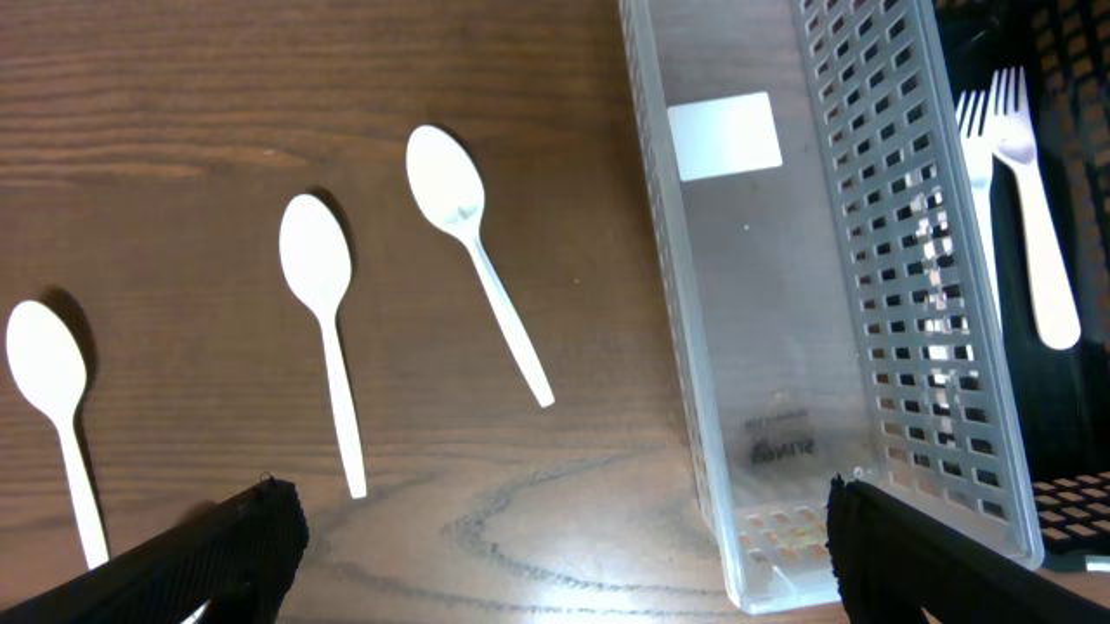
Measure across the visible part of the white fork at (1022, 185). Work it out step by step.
Real span ≈ 16.1 cm
Edges: (998, 72), (1059, 350)
Apparent span = sqrt((1059 - 998)^2 + (350 - 72)^2) = 285 px
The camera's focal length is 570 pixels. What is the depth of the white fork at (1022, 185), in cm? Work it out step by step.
Depth = focal length * real span / apparent span = 570 * 16.1 / 285 = 32.2 cm
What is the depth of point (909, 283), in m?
0.270
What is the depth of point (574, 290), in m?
0.321
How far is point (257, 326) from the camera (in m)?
0.318
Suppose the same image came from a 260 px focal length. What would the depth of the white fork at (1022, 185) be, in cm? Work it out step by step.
Depth = focal length * real span / apparent span = 260 * 16.1 / 285 = 14.7 cm
